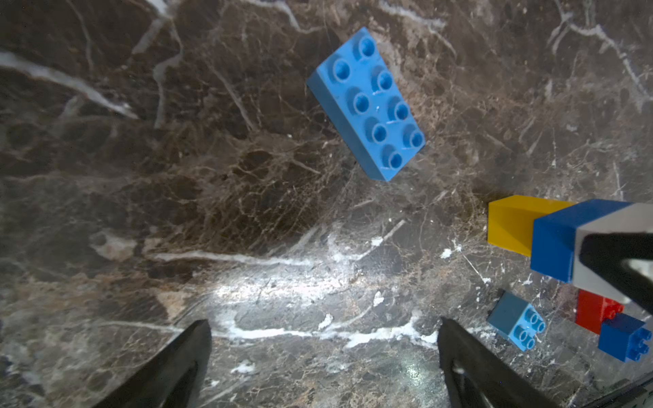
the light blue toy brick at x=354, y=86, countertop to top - 0.9 inches
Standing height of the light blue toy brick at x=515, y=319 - 0.9 inches
